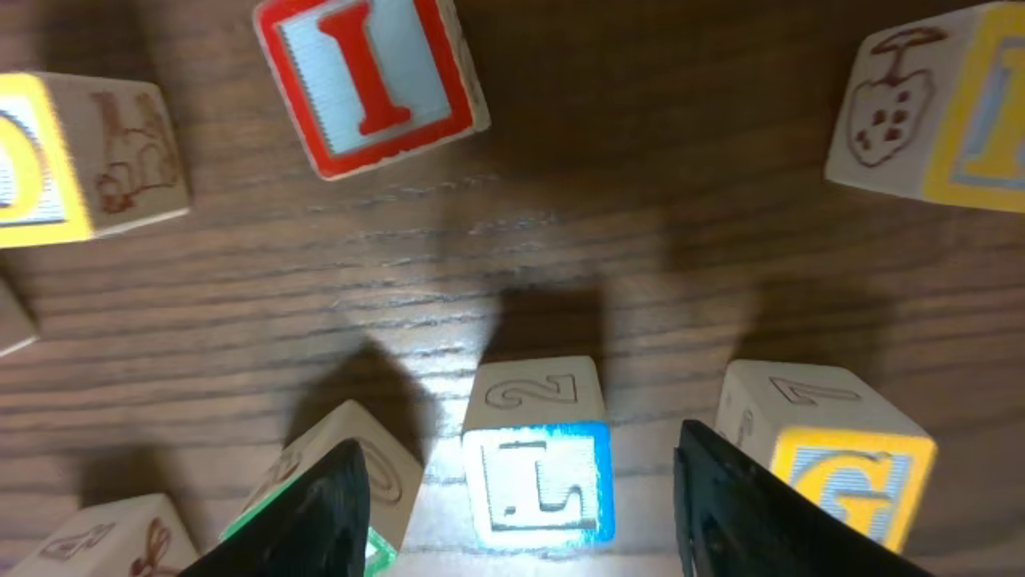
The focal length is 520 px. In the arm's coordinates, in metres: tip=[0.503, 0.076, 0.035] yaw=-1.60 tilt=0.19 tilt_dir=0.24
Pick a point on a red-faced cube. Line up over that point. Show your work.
Red-faced cube: pixel (372, 64)
Spot straight below the gripper: (509, 446)
Gap right in the image ≈ -0.023 m
Gap up in the image ≈ 0.071 m
Image right, in the arm's axes = (cos(yaw), sin(yaw)) = (cos(-1.60), sin(-1.60)) = (-0.029, -1.000)
Image up, in the arm's axes = (-sin(yaw), cos(yaw)) = (1.000, -0.029)
Move = gap right · image right + gap up · image up = -0.023 · (-0.029, -1.000) + 0.071 · (1.000, -0.029) = (0.072, 0.021) m
New position = tip + move = (0.503, 0.076) + (0.072, 0.021) = (0.575, 0.097) m
Distance to move = √(0.072² + 0.021²) = 0.075 m
Lined up to begin with (within 0.02 m)? 0.075 ≥ 0.02, so no
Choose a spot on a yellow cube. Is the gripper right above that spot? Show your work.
Yellow cube: pixel (803, 415)
Spot straight below the gripper: (509, 446)
Gap right in the image ≈ 0.059 m
Gap up in the image ≈ 0.007 m
Image right, in the arm's axes = (cos(yaw), sin(yaw)) = (cos(-1.60), sin(-1.60)) = (-0.029, -1.000)
Image up, in the arm's axes = (-sin(yaw), cos(yaw)) = (1.000, -0.029)
Move = gap right · image right + gap up · image up = 0.059 · (-0.029, -1.000) + 0.007 · (1.000, -0.029) = (0.005, -0.059) m
New position = tip + move = (0.503, 0.076) + (0.005, -0.059) = (0.508, 0.017) m
Distance to move = √(0.005² + (-0.059)²) = 0.059 m
Lined up (within 0.02 m)? 0.059 ≥ 0.02, so no
